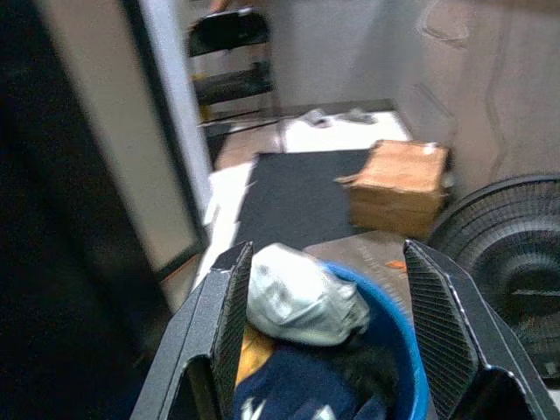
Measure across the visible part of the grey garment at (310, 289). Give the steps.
Actual span ~ 12.2 cm
Edge pixels: (300, 342), (317, 259)
Span in the image = sqrt((317 - 300)**2 + (342 - 259)**2) = 85 px
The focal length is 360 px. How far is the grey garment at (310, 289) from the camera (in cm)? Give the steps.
Distance from the camera = focal length * actual span / span in the image = 360 * 12.2 / 85 = 51.7 cm
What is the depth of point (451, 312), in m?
0.08
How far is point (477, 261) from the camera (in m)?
0.53
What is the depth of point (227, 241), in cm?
139.2
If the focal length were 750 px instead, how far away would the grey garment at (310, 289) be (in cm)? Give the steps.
Distance from the camera = focal length * actual span / span in the image = 750 * 12.2 / 85 = 107.6 cm
